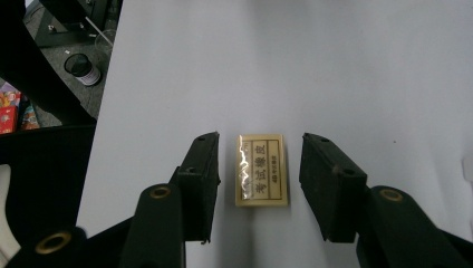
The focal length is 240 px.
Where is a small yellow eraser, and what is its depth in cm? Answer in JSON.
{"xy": [261, 181], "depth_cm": 10.8}
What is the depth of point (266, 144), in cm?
11.4
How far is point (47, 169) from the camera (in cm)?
28.6
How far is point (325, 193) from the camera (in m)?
0.076
